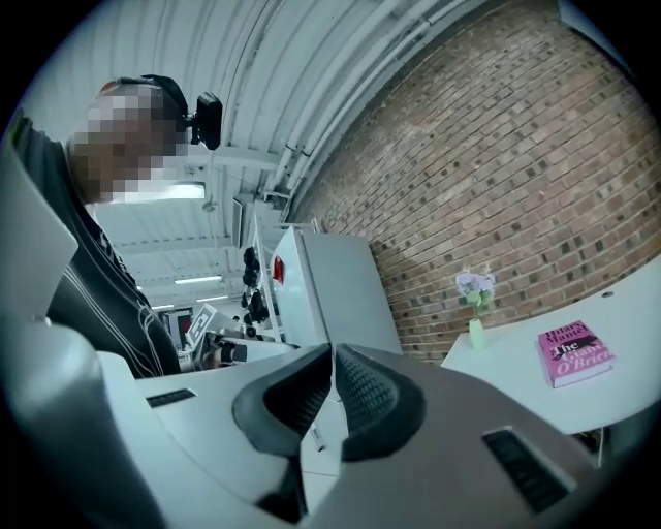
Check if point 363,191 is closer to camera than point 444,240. no
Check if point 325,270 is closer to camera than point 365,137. yes
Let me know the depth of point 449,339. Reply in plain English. The distance between the camera and point 449,339 comes out to 734mm.
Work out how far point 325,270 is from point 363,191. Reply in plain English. The distance of point 325,270 from point 363,191 is about 801mm.
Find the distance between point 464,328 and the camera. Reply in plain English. The depth of point 464,328 is 672mm.
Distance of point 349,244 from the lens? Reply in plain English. From the viewpoint of this photo, point 349,244 is 997mm away.
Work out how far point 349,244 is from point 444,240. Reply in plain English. Point 349,244 and point 444,240 sit about 569mm from each other.
